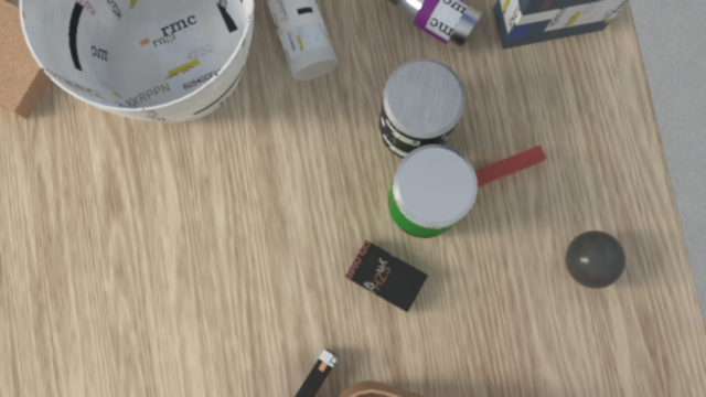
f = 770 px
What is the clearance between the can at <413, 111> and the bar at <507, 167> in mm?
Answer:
34 mm
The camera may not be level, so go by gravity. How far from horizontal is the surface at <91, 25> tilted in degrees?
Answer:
77 degrees
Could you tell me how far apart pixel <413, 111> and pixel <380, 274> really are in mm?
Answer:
167 mm
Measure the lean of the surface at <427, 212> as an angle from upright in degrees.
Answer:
90 degrees
